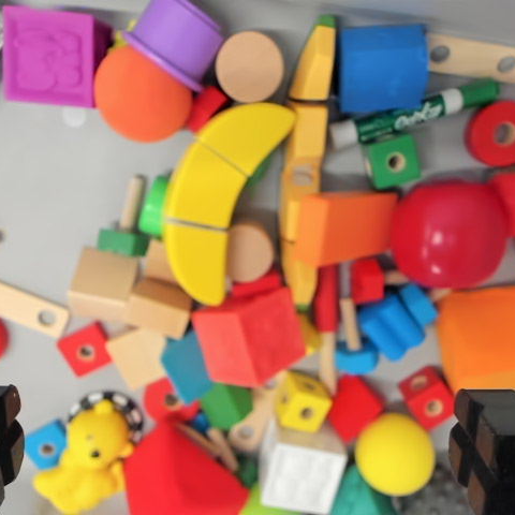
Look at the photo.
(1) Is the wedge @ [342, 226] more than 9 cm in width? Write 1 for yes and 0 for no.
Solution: 0
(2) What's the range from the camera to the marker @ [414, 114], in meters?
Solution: Roughly 0.391 m from the viewpoint.
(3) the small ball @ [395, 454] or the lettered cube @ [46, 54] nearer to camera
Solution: That would be the lettered cube.
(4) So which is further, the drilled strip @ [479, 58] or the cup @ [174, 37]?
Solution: The farther one is the drilled strip.
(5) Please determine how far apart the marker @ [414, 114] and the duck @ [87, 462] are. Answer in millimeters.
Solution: Roughly 354 mm in a straight line.
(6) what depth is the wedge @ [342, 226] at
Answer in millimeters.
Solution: Roughly 368 mm from the viewpoint.
